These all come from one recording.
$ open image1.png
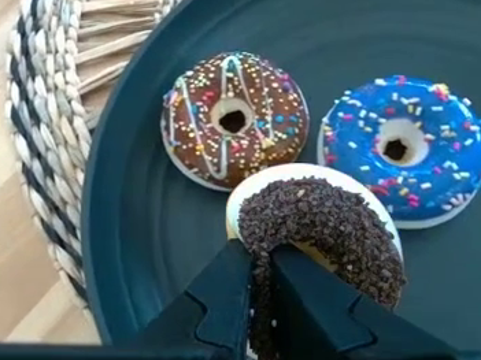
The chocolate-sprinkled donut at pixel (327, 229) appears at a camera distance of 4.1 inches.
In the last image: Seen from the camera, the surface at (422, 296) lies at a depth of 5.4 inches.
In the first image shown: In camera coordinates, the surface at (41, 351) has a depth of 1.3 inches.
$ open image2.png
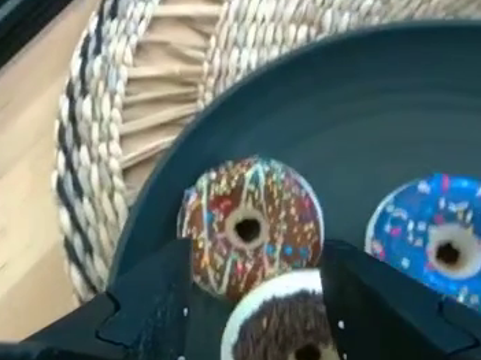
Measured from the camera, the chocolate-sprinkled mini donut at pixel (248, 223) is 5.8 inches away.
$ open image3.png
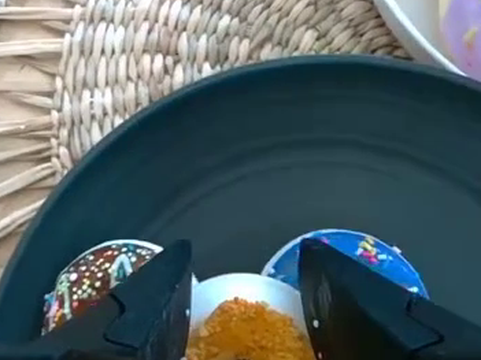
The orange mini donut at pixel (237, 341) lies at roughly 3.9 inches from the camera.
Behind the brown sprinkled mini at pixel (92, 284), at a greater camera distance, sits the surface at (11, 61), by 1.9 inches.
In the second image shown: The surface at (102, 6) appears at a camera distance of 8.4 inches.
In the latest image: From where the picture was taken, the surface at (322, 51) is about 6.5 inches away.
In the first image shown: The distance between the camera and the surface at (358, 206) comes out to 4.1 inches.
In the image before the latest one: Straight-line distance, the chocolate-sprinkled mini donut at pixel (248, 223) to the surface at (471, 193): 2.7 inches.
